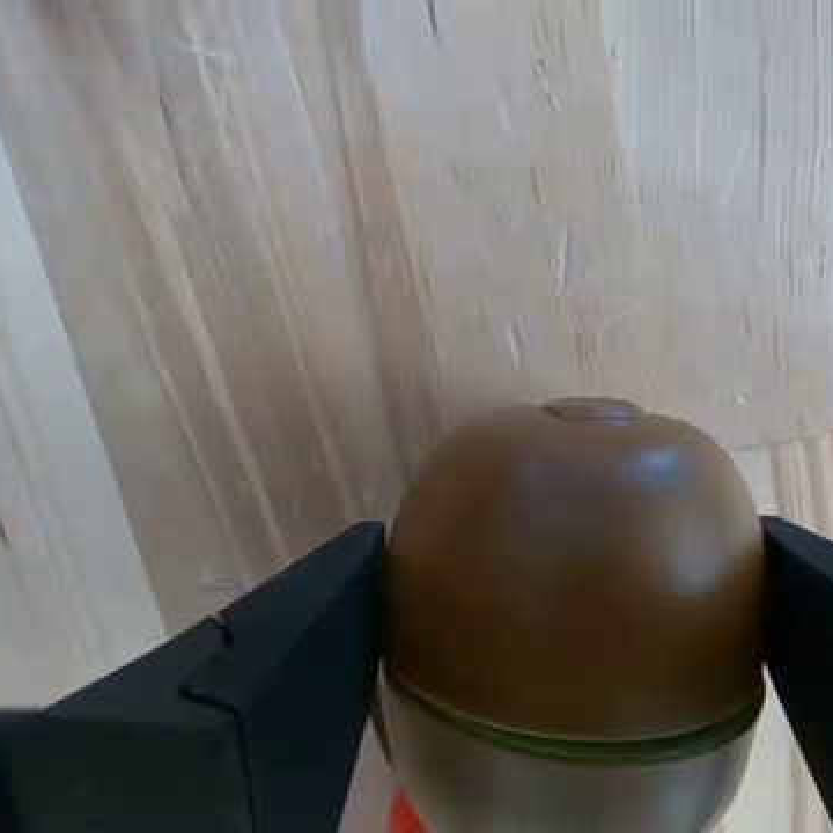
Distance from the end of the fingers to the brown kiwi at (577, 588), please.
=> 1.0 inches
